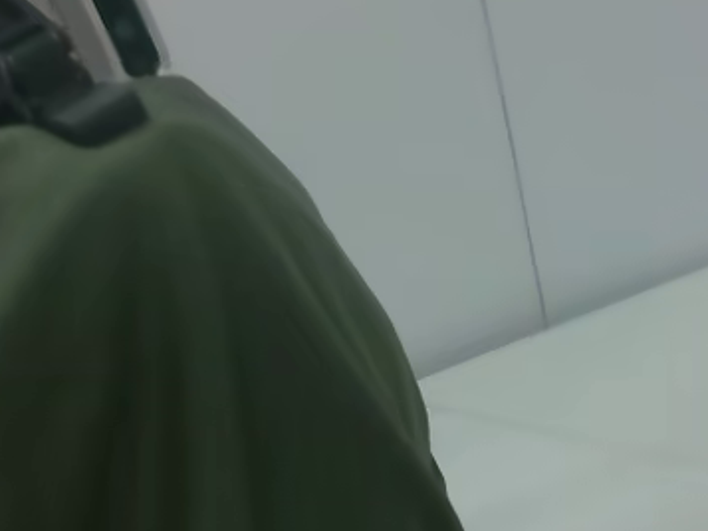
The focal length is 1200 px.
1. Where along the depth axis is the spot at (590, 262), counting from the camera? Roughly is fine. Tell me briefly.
Around 109 centimetres.
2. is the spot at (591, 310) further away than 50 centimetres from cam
Yes
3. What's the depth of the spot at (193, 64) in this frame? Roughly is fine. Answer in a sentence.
It's about 91 centimetres away.
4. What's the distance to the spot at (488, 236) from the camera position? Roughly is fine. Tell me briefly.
Around 104 centimetres.
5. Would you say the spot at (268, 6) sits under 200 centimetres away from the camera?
Yes
